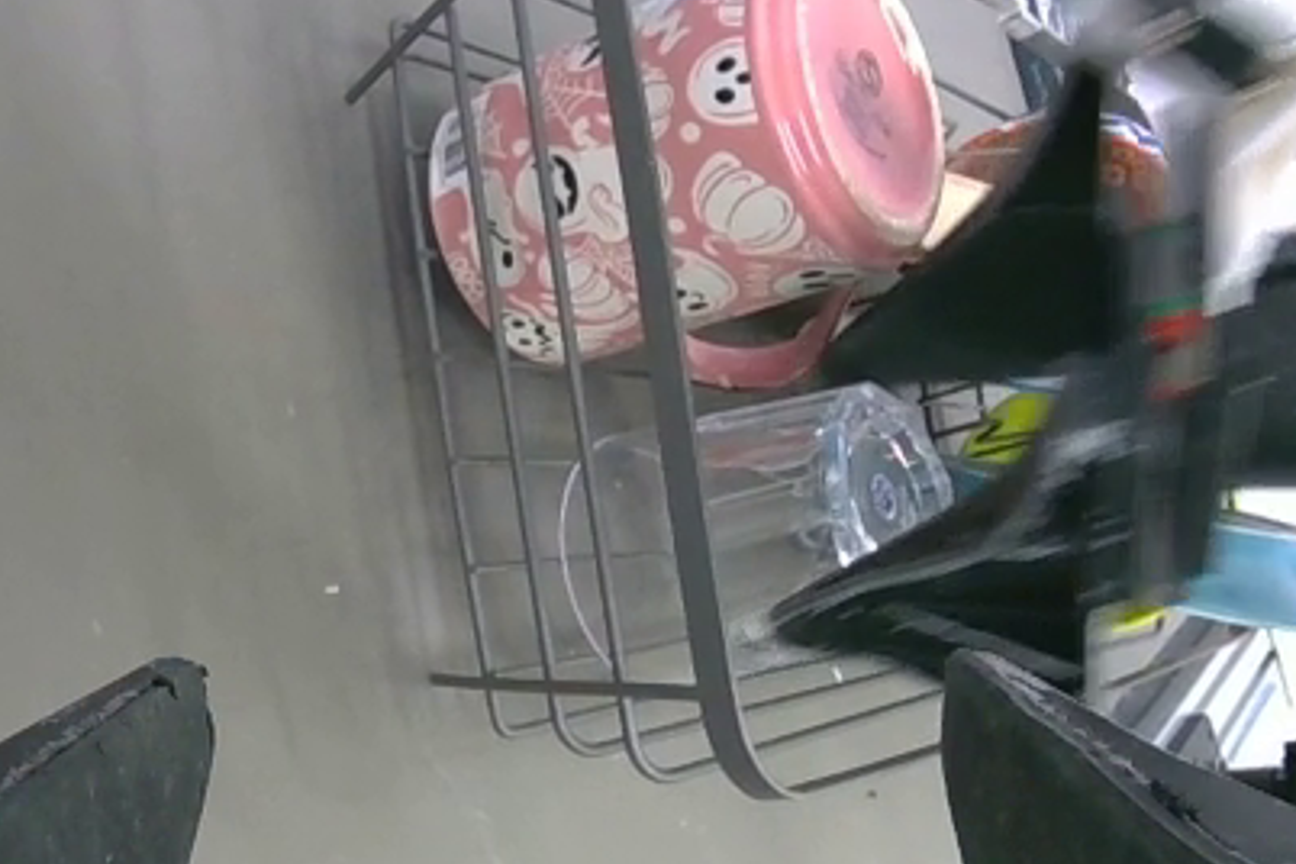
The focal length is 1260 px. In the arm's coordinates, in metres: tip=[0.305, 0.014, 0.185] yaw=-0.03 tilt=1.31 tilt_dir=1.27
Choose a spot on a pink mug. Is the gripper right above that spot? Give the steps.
Pink mug: at (791, 101)
Spot straight below the gripper: (10, 801)
Offset right in the picture ≈ 0.101 m
Offset up in the picture ≈ 0.154 m
Picture right, in the arm's axes = (cos(yaw), sin(yaw)) = (cos(-0.03), sin(-0.03)) = (1.000, -0.030)
Picture up, in the arm's axes = (-sin(yaw), cos(yaw)) = (0.030, 1.000)
Move = offset right × picture right + offset up × picture up = 0.101 × (1.000, -0.030) + 0.154 × (0.030, 1.000) = (0.106, 0.151) m
Target = tip + move = (0.305, 0.014) + (0.106, 0.151) = (0.411, 0.165) m
Distance to move = √(0.106² + 0.151²) = 0.184 m
Lined up (within 0.02 m)? 0.184 ≥ 0.02, so no
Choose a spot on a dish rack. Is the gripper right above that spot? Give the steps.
Dish rack: at (814, 723)
Spot straight below the gripper: (10, 801)
Offset right in the picture ≈ 0.310 m
Offset up in the picture ≈ 0.056 m
Picture right, in the arm's axes = (cos(yaw), sin(yaw)) = (cos(-0.03), sin(-0.03)) = (1.000, -0.030)
Picture up, in the arm's axes = (-sin(yaw), cos(yaw)) = (0.030, 1.000)
Move = offset right × picture right + offset up × picture up = 0.310 × (1.000, -0.030) + 0.056 × (0.030, 1.000) = (0.312, 0.047) m
Target = tip + move = (0.305, 0.014) + (0.312, 0.047) = (0.617, 0.061) m
Distance to move = √(0.312² + 0.047²) = 0.316 m
Lined up (within 0.02 m)? 0.316 ≥ 0.02, so no
